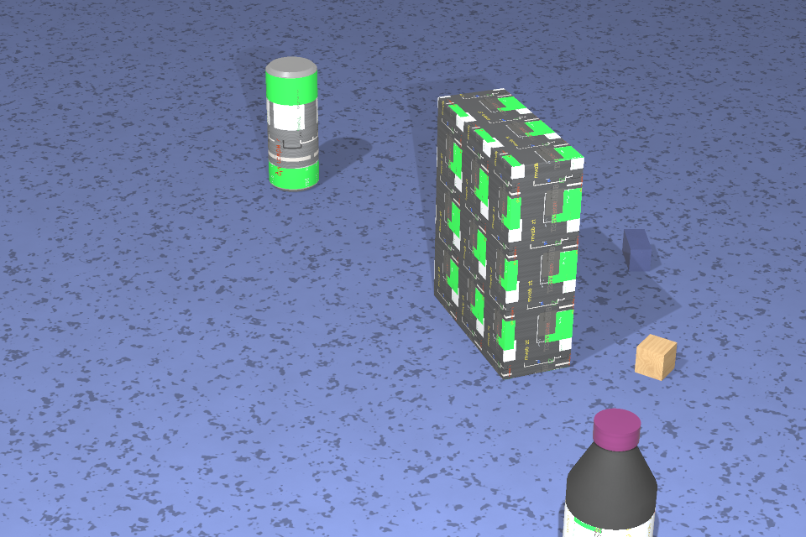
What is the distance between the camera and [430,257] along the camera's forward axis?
5.145 ft

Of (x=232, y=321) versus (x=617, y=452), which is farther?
(x=232, y=321)

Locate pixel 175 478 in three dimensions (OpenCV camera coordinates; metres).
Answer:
(-0.176, 0.162, 1.241)

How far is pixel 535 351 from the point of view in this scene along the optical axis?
136.9cm

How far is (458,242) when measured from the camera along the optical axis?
1.416 metres

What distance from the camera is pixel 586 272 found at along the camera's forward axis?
5.064 feet

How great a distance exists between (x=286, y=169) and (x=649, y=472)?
2.410 ft

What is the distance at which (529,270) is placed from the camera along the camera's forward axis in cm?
132.8

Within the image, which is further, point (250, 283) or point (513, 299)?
point (250, 283)

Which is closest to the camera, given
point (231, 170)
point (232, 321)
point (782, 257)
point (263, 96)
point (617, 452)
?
point (617, 452)

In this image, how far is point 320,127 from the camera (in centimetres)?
184.9

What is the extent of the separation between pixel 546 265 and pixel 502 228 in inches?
1.98

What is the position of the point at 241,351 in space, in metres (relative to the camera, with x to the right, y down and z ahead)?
(-0.141, 0.072, 1.409)

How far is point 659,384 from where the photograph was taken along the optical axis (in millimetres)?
1367

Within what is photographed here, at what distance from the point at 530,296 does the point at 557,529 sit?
0.745 ft

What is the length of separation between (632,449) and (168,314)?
57.0 cm

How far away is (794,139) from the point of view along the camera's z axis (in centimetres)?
182.9
